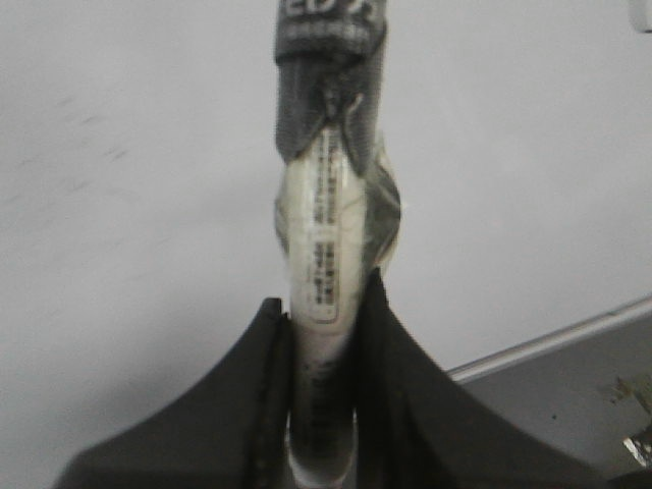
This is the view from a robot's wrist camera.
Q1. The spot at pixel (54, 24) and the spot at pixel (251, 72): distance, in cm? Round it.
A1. 8

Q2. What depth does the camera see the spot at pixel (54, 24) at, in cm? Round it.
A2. 19

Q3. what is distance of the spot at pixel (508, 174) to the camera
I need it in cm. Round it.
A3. 27

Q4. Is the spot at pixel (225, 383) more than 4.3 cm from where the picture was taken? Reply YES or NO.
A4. YES.

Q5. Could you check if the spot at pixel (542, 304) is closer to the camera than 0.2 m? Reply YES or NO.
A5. NO.

